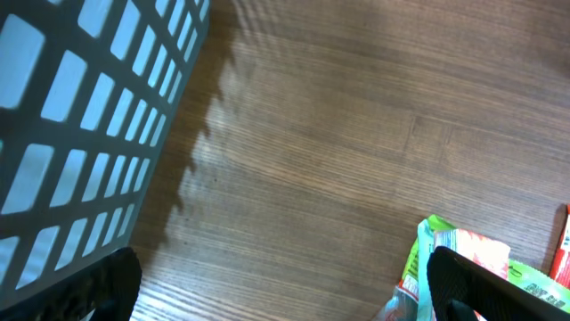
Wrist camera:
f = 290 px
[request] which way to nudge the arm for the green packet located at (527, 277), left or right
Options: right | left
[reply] right
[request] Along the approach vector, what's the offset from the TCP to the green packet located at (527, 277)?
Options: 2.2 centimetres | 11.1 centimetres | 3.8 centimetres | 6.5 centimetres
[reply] 11.1 centimetres
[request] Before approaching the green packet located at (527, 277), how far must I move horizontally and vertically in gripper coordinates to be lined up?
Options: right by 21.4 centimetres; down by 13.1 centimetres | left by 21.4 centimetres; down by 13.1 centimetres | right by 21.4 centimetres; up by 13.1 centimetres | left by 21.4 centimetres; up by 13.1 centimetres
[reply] right by 21.4 centimetres; down by 13.1 centimetres
